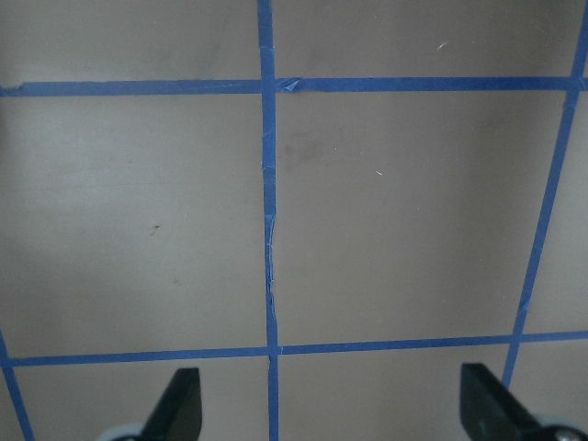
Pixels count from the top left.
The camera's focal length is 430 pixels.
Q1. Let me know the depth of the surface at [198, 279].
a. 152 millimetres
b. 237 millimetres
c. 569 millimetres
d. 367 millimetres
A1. d

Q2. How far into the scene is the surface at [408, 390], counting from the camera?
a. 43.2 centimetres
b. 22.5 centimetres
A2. a

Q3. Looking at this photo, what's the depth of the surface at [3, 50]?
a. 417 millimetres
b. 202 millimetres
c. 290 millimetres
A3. c

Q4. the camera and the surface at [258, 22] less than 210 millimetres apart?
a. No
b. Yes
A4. a

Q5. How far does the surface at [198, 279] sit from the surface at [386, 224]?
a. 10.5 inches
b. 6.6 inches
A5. b

